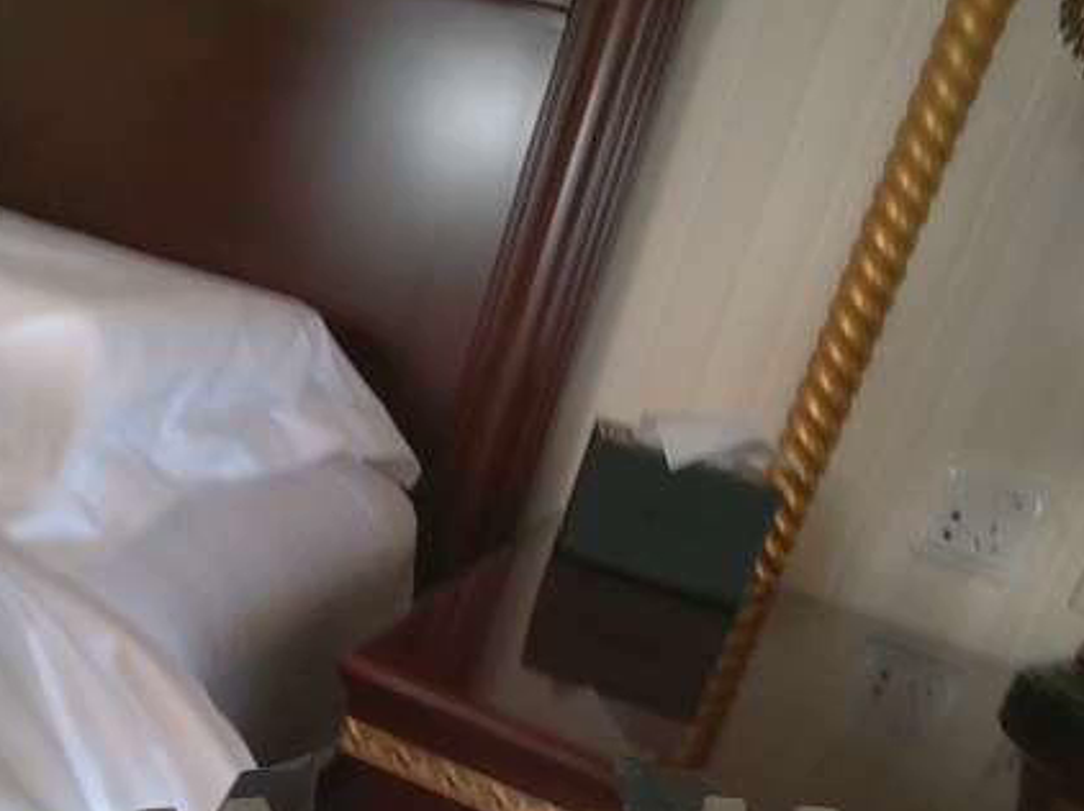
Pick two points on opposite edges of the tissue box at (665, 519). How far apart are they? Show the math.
Real span ~ 9.6 cm
Opposite edges: (642, 582), (686, 467)
Span in pixels = sqrt((686 - 642)**2 + (582 - 467)**2) = 123 px
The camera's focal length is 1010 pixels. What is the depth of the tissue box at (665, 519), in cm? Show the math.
Distance from the camera = focal length * real span / span in pixels = 1010 * 9.6 / 123 = 78.8 cm
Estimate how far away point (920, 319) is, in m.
0.882
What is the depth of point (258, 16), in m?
0.916
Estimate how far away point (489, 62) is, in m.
0.871
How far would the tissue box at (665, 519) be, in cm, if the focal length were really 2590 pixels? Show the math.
Distance from the camera = focal length * real span / span in pixels = 2590 * 9.6 / 123 = 202.1 cm
